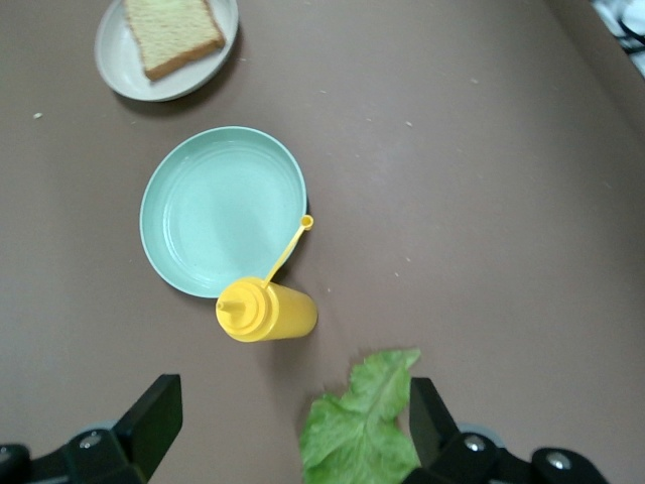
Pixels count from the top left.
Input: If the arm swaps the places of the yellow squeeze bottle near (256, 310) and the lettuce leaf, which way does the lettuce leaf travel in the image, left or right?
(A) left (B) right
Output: (A) left
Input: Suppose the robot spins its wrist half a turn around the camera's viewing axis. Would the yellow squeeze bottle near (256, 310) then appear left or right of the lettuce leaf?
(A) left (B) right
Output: (B) right
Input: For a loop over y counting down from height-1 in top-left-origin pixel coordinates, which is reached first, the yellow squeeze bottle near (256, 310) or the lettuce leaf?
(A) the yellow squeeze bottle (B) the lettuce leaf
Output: (B) the lettuce leaf
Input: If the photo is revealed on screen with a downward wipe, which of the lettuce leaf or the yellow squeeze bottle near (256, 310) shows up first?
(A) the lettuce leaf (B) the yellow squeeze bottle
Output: (B) the yellow squeeze bottle
